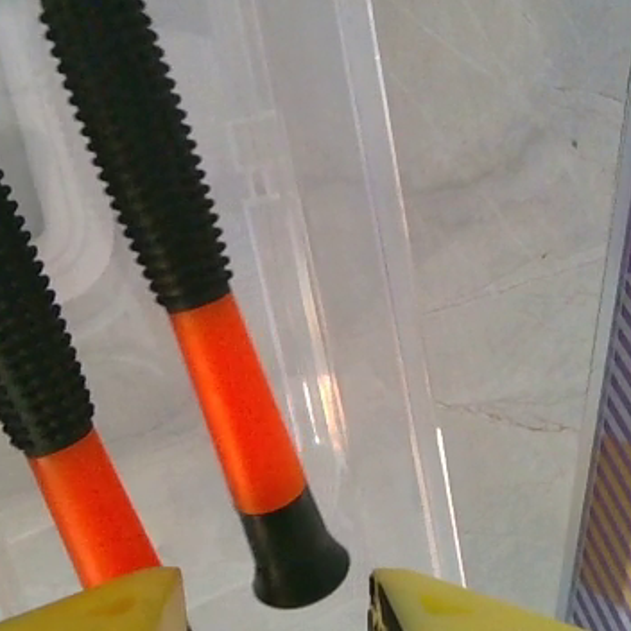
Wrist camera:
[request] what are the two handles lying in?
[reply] a clear container
[request] how far do I still have to push forward to be even with the point seen at (187, 266)
Give it in cm. Number only.
[reply] 2
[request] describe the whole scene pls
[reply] Two orange and black handles with ribbed grips lie in a clear bin on a pale, marble-look surface. Part of a purple striped item shows at the right edge. Two yellow gripper fingertips poke in at the bottom.
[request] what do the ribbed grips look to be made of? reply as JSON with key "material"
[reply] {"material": "rubber"}
[request] Is the robot's tool lined up with the point seen at (187, 266), allowing 3 cm of error? Write 1 for yes and 0 for no.
[reply] 0
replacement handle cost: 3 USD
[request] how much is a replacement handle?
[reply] A replacement handle costs 3 USD.
